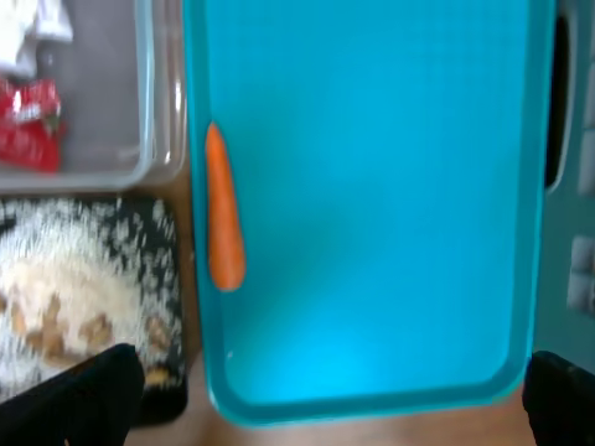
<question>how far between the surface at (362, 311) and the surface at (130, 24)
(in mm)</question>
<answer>~301 millimeters.</answer>
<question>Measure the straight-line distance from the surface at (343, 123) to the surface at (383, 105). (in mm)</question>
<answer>~37 millimeters.</answer>
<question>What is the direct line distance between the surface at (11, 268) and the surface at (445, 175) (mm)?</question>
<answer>~365 millimeters.</answer>
